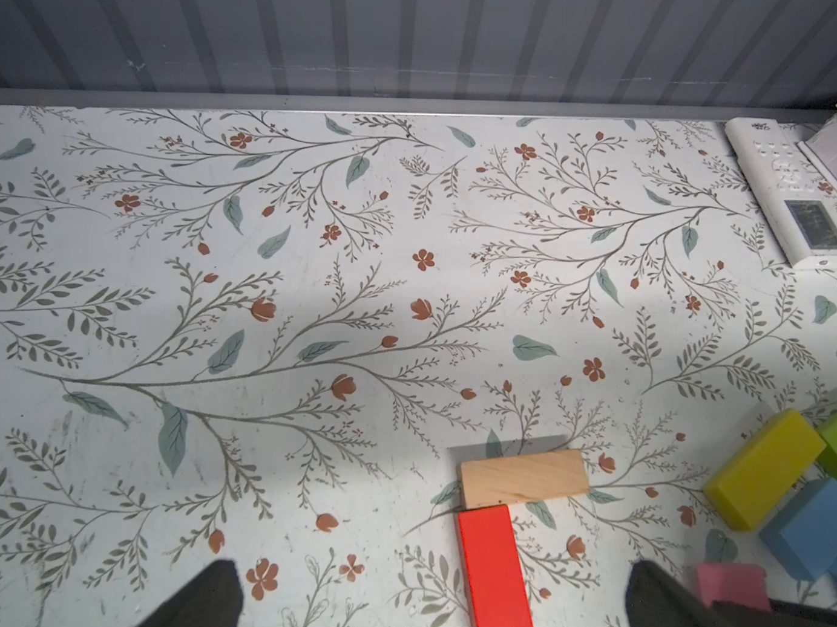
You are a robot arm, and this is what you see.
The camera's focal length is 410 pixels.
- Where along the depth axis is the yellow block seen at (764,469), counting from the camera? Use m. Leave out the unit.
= 0.258
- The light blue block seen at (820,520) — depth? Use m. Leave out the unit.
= 0.250
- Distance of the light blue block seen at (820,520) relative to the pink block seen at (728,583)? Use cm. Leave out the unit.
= 9.2
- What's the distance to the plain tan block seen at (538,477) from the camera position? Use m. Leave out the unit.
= 0.236
